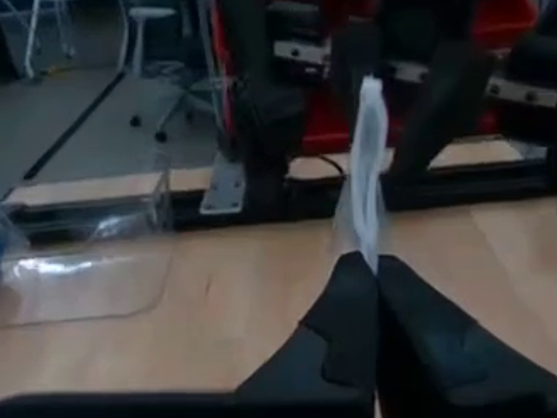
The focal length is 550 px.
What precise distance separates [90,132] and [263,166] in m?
2.97

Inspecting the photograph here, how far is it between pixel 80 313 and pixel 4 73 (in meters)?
4.57

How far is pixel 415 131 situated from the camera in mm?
267

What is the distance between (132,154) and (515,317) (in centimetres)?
272.0

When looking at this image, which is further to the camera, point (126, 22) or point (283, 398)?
point (126, 22)

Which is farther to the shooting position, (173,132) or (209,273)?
(173,132)

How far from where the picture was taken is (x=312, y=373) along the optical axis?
62 mm

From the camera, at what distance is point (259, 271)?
0.58 meters

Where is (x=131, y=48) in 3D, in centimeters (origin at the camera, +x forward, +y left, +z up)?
(303.9, 79.9, 88.2)

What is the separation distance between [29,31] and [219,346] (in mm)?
4941

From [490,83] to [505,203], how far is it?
0.38 m

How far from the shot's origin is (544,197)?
64.7cm

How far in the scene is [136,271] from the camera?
0.61 meters

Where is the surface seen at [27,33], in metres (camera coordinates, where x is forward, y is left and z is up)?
(4.768, 2.115, 1.499)

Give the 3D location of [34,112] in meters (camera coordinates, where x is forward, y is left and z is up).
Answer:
(3.762, 1.612, 0.646)

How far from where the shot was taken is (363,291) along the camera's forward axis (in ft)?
0.28

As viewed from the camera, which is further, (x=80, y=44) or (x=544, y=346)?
(x=80, y=44)

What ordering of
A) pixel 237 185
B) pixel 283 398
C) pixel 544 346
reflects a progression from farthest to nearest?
pixel 237 185
pixel 544 346
pixel 283 398

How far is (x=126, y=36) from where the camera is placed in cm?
303.3

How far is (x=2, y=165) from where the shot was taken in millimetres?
2995

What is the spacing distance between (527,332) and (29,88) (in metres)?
4.50

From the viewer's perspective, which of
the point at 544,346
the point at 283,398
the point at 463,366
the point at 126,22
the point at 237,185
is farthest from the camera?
the point at 126,22

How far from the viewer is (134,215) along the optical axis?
0.68m
